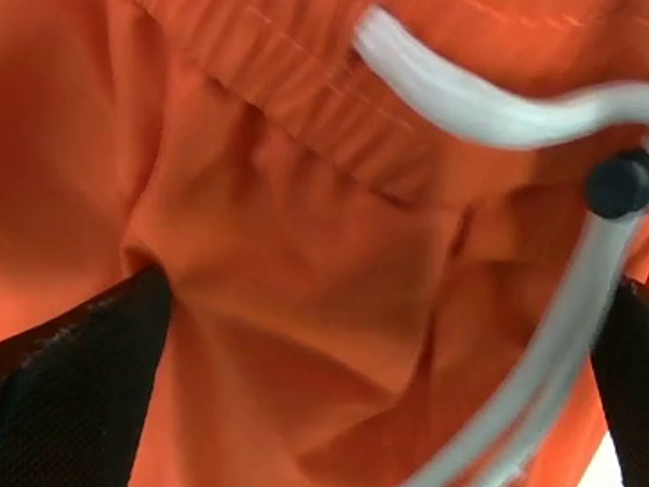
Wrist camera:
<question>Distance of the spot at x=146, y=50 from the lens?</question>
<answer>138 mm.</answer>
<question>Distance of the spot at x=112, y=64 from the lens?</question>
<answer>140 mm.</answer>
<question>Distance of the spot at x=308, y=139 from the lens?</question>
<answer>134 mm.</answer>
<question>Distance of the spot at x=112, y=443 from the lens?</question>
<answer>125 mm.</answer>
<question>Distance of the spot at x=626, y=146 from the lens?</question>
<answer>121 mm.</answer>
